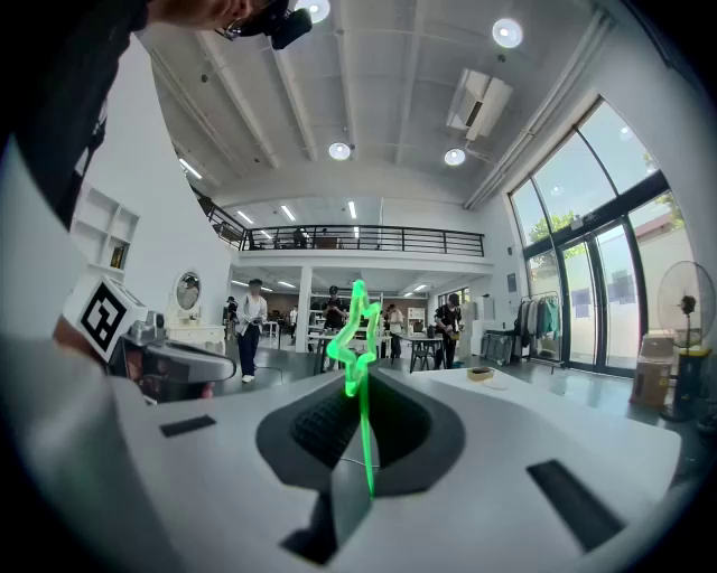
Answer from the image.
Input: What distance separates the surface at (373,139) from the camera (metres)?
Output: About 4.344 m.
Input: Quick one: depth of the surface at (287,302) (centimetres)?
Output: 807.1 cm from the camera.
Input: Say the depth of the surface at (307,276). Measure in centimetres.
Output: It's roughly 462.2 cm from the lens.
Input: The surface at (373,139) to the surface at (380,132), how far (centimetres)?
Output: It comes to 32.8 cm.
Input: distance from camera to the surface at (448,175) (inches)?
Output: Roughly 200.2 in from the viewpoint.
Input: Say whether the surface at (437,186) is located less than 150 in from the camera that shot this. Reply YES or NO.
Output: NO
